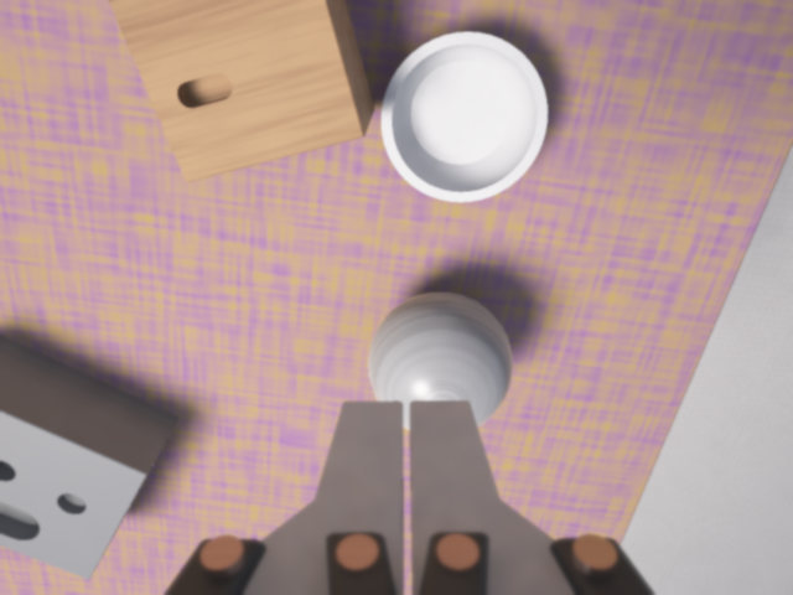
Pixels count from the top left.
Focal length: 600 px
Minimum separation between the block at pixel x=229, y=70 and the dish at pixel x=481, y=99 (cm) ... 0.4
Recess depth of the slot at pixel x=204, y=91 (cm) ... 0.8
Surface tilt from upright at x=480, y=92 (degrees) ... 90
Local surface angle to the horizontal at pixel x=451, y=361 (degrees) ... 36
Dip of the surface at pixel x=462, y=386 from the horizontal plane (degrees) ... 23
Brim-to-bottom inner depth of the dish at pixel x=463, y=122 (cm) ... 1.7
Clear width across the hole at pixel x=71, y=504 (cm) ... 1.5
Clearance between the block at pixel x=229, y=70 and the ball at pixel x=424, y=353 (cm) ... 7.9
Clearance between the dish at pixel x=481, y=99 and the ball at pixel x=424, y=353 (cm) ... 4.2
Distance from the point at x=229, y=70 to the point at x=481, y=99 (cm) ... 10.6
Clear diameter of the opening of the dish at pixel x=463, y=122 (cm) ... 5.8
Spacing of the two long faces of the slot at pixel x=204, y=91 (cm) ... 0.9
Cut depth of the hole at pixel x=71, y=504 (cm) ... 0.6
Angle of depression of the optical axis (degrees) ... 63
